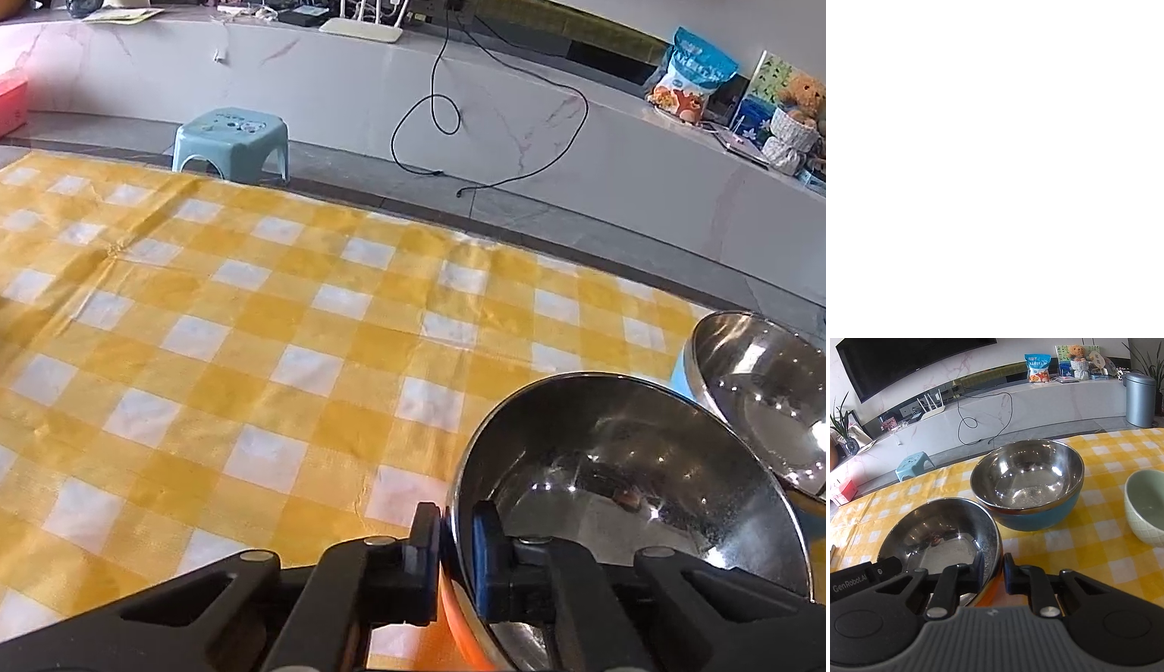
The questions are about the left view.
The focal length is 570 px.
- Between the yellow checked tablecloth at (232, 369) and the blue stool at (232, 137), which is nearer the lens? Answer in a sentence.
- Depth-wise, of the blue stool at (232, 137) and the yellow checked tablecloth at (232, 369), the nearer is the yellow checked tablecloth.
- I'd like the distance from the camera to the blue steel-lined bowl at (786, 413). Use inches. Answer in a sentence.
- The blue steel-lined bowl at (786, 413) has a depth from the camera of 9.7 inches.
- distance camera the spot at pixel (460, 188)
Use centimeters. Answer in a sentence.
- Along the camera's viewing axis, the spot at pixel (460, 188) is 135.3 centimeters out.
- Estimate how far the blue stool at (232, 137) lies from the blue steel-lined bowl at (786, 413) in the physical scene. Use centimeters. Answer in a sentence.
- Measured point to point, the blue steel-lined bowl at (786, 413) and the blue stool at (232, 137) are 106.1 centimeters apart.
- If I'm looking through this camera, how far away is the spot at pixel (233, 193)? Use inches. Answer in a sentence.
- The spot at pixel (233, 193) lies at roughly 15.1 inches from the camera.
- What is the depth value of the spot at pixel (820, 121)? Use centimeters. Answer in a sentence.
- From where the picture was taken, the spot at pixel (820, 121) is about 119.8 centimeters away.
